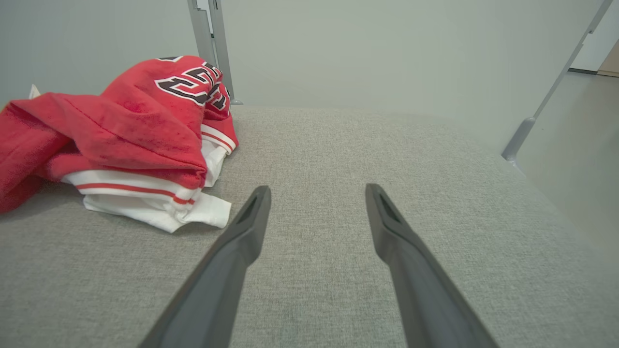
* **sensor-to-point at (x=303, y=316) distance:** 14.8 centimeters.
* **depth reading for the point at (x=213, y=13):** 57.0 centimeters.
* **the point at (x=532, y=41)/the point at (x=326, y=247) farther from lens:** The point at (x=532, y=41).
